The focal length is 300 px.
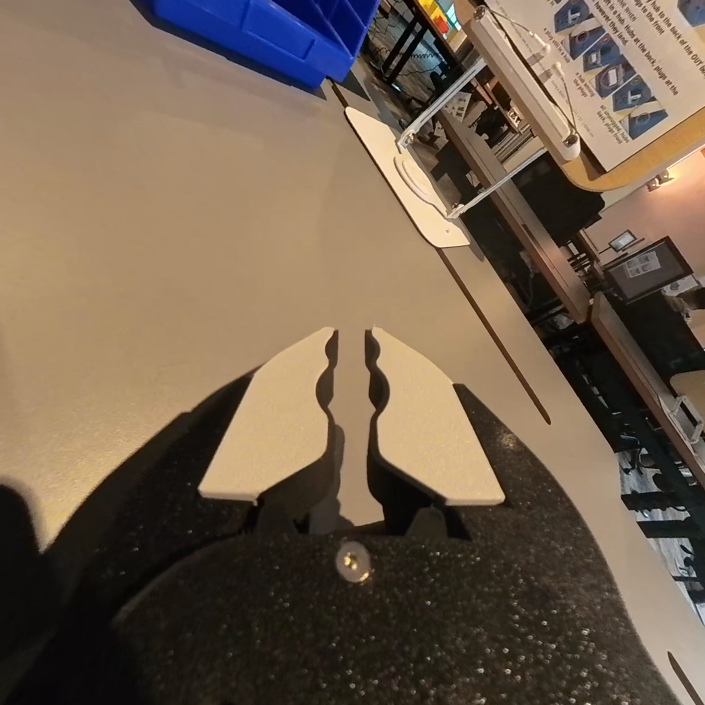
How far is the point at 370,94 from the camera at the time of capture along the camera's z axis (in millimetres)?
509

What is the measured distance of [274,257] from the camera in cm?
20.1

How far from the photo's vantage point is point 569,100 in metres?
0.339

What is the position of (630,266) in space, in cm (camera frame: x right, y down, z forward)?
(160.6, -49.8, 175.3)

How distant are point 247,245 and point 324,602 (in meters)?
0.190

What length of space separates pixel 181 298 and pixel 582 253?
4.269 metres

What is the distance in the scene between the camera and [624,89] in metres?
0.330

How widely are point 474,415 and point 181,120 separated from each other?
25.8cm

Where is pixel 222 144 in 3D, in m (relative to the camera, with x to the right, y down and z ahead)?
(-0.094, -0.151, 0.218)

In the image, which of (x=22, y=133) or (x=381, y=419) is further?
(x=22, y=133)

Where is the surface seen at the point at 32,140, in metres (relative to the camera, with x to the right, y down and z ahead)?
(-0.146, -0.097, 0.137)

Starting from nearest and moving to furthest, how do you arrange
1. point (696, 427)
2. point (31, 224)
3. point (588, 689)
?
point (588, 689) < point (31, 224) < point (696, 427)

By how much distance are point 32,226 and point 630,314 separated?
2510 mm

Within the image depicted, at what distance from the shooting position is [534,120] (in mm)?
367

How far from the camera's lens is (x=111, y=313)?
127 mm

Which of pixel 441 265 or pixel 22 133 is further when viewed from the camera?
pixel 441 265

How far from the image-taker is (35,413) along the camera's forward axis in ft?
0.329

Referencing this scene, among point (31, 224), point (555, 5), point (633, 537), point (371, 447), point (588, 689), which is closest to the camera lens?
point (588, 689)

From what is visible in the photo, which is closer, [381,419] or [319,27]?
[381,419]

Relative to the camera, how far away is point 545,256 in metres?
1.446

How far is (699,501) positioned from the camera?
1.326 m

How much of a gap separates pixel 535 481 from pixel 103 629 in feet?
0.260

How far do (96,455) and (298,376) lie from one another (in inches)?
3.11
